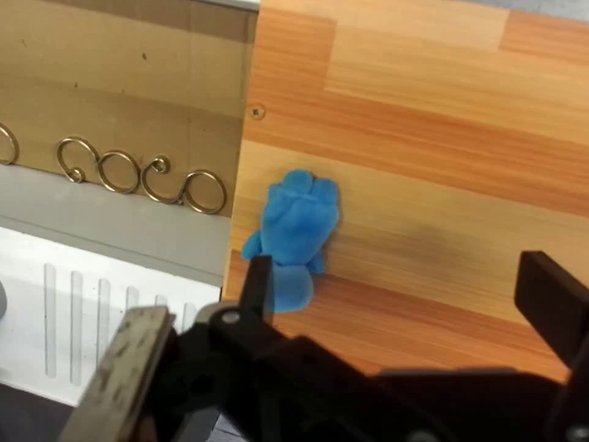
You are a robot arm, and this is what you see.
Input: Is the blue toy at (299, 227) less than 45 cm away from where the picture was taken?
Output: yes
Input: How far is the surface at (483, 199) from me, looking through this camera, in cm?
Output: about 21.3 cm
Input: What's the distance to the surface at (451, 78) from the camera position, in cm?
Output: about 19.9 cm
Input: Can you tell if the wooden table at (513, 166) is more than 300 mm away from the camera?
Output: no
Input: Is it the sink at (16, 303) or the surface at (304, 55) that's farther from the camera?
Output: the sink at (16, 303)
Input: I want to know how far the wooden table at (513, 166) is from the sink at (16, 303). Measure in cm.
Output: about 31.2 cm
